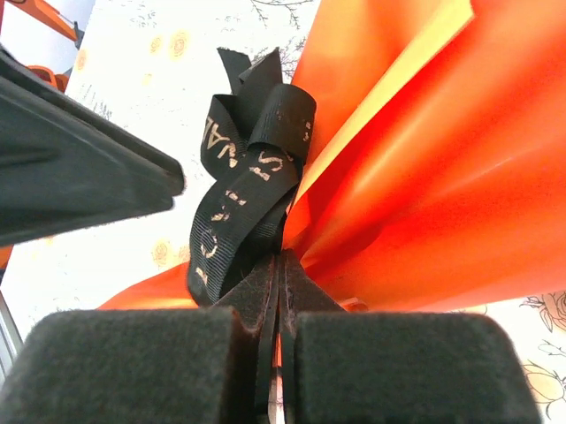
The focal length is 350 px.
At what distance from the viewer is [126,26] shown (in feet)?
1.344

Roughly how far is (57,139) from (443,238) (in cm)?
15.8

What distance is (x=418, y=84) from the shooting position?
157mm

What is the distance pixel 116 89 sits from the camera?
15.93 inches

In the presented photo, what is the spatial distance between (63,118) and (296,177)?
2.90 inches

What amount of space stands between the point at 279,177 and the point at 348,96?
58 millimetres

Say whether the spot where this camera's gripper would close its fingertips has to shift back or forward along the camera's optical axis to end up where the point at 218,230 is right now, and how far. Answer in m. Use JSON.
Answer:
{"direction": "back", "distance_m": 0.035}

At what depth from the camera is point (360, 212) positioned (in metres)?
0.164

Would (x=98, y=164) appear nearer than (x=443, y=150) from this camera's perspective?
Yes

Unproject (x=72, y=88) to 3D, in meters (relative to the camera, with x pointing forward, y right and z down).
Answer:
(0.477, -0.295, -0.169)

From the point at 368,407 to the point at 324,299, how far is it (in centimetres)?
6.0

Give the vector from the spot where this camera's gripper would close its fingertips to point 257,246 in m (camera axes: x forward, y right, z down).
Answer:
(-0.030, -0.007, -0.007)

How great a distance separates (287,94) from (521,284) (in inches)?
4.94

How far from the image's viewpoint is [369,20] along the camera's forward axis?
0.485ft

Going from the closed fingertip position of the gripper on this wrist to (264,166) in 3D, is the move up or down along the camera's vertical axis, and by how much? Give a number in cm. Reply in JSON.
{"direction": "up", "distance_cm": 3.4}

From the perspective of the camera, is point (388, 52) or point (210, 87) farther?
point (210, 87)

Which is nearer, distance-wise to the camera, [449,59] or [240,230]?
[240,230]

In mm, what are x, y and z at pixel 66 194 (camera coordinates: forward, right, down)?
(101, -64, -5)

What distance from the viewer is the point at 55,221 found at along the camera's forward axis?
0.101m

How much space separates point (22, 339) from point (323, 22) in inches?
21.95

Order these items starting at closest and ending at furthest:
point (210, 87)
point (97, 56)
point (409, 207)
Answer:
point (409, 207)
point (210, 87)
point (97, 56)

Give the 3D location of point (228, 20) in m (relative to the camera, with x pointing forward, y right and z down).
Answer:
(0.305, -0.050, -0.168)

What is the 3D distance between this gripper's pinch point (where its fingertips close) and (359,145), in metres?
0.063

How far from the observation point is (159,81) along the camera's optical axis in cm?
35.4

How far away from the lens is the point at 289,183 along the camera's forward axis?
0.121 metres

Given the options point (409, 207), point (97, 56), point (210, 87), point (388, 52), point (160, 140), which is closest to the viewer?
point (388, 52)

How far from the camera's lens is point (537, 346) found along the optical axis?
15.4 centimetres
